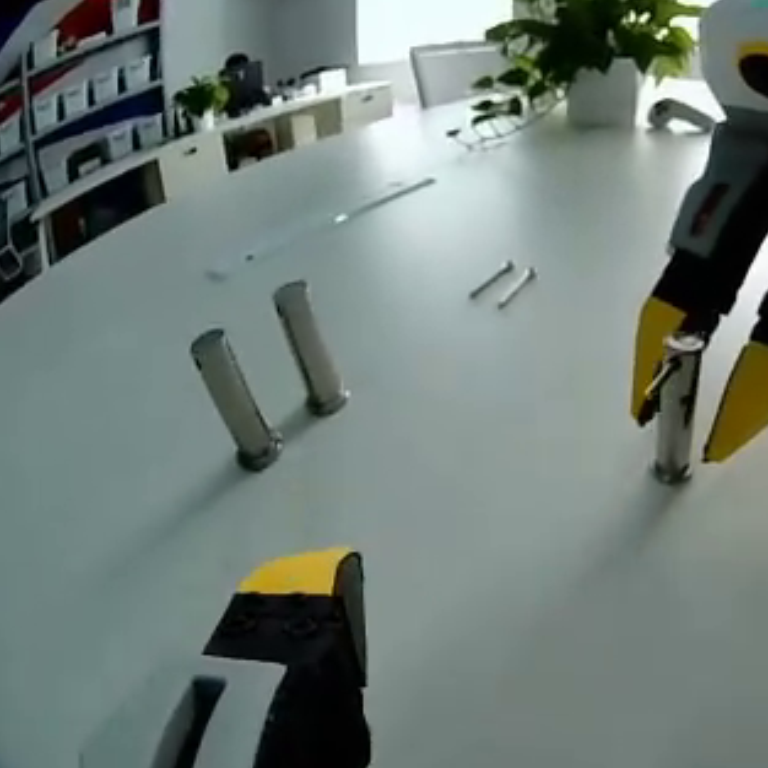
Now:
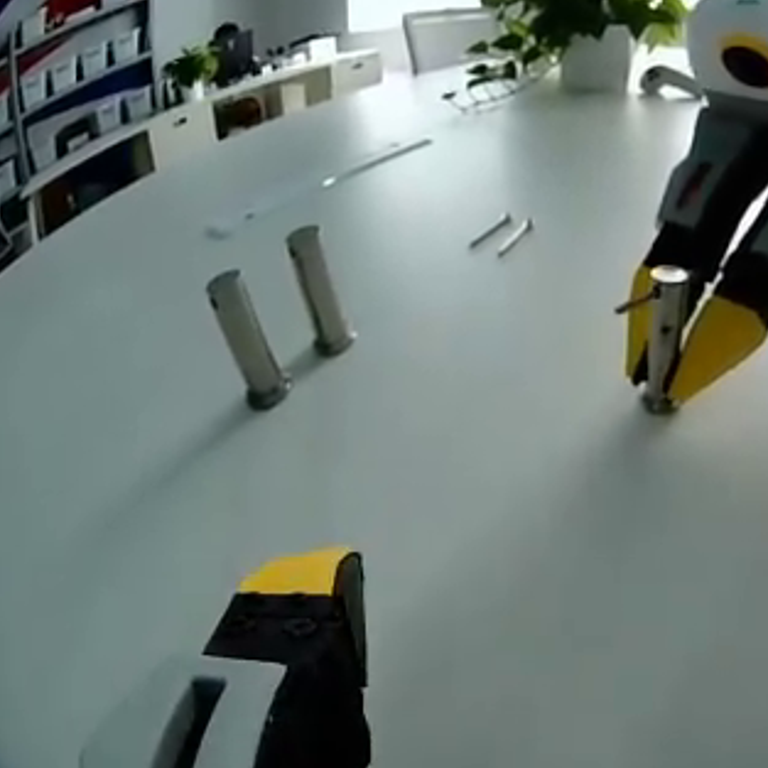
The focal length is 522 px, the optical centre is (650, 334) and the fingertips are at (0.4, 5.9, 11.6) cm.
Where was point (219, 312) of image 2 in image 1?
[204, 372]
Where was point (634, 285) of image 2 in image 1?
[641, 322]
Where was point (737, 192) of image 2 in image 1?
[756, 217]
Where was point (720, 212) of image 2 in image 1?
[737, 239]
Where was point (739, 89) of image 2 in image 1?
[759, 102]
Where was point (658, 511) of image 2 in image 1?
[671, 587]
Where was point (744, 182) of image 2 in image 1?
[764, 206]
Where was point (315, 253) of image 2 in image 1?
[302, 310]
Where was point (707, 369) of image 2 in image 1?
[745, 425]
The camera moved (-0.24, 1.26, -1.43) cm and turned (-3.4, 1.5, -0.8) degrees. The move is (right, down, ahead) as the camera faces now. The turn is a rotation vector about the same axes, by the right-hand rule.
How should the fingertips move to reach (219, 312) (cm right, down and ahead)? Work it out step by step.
In image 1: (204, 372)
Lens distortion: too large to triangulate
Estimated depth ≈ 16.7 cm
Right of the camera ≈ -18.5 cm
Down from the camera ≈ -0.9 cm
From the fingertips = (right, down, depth) − fingertips = (-18.5, -0.9, 16.7) − (0.4, 5.9, 11.6) = (-18.9, -6.8, 5.1) cm
Between the fingers? no
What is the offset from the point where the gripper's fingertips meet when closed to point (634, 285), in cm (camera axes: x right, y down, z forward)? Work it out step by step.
In image 1: (641, 322)
Lens distortion: small
With the camera's turn undone = (641, 322) rotated by (3.4, -1.5, 0.8) degrees = (628, 291)
Disparity in x = 628 − 634 = -6 px, too small to triangulate
Estimated depth ≈ 22.4 cm
Right of the camera = (x − centre x) × depth / focal length = (634 − 650) × 22.4 / 522 = -0.7 cm
Down from the camera = (y − centre y) × depth / focal length = (285 − 334) × 22.4 / 522 = -2.1 cm
From the fingertips = (right, down, depth) − fingertips = (-0.7, -2.1, 22.4) − (0.4, 5.9, 11.6) = (-1.1, -8.0, 10.8) cm
Between the fingers? no
